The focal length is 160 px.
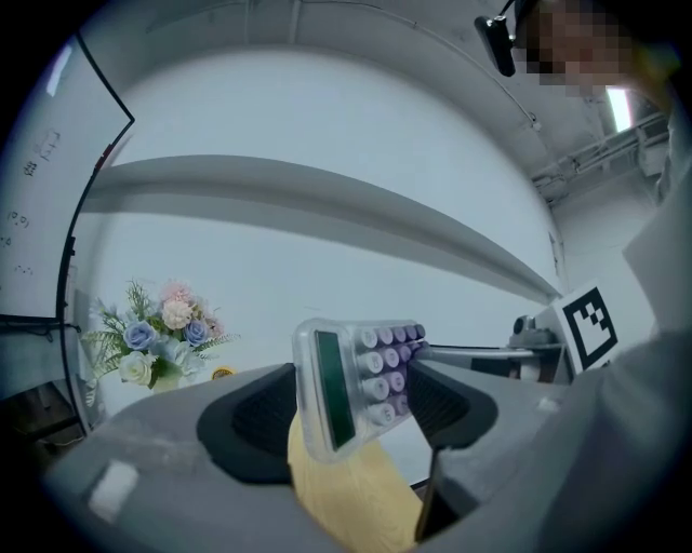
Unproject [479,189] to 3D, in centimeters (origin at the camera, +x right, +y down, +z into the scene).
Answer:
(67.4, -46.6, 65.1)

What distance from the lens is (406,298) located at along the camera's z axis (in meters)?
0.618

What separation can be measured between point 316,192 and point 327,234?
15.6 centimetres

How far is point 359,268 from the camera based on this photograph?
58.1 centimetres

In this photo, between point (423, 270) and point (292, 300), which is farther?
point (423, 270)

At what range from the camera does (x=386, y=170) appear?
1.577 feet

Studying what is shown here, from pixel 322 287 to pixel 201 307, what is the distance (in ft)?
1.165

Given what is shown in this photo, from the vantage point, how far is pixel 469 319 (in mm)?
710

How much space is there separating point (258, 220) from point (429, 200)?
606 millimetres

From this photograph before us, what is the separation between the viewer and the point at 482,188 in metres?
0.666

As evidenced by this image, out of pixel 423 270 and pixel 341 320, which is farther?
pixel 423 270

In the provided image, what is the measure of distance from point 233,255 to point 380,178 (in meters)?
0.538

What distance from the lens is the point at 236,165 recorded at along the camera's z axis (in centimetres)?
38.9

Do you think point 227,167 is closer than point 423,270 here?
Yes

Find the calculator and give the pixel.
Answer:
[351,383]

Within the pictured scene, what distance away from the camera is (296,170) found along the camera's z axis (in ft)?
1.383

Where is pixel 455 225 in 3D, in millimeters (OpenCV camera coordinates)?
(432, -219, 579)

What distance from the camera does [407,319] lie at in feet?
1.989
